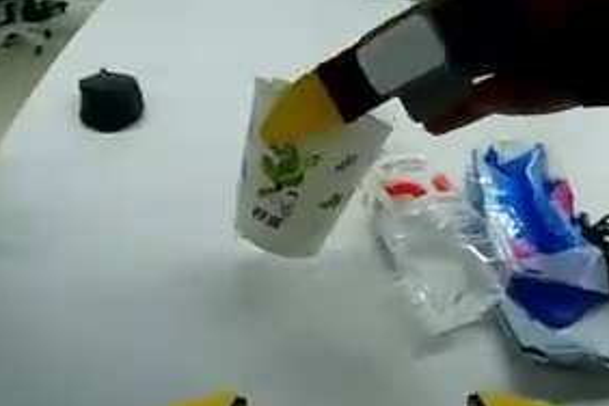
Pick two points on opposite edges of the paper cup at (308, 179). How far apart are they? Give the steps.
True span: about 5.8 cm
Edges: (244, 155), (351, 195)
Span in the image = sqrt((351 - 244)^2 + (195 - 155)^2) = 114 px
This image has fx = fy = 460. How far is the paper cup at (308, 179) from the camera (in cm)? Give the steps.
Depth = focal length * true span / span in the image = 460 * 5.8 / 114 = 23.4 cm
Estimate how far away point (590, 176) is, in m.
0.502
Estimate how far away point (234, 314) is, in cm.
24.6
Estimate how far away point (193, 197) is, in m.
0.319
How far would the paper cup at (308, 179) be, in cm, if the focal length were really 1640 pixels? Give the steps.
Depth = focal length * true span / span in the image = 1640 * 5.8 / 114 = 83.4 cm
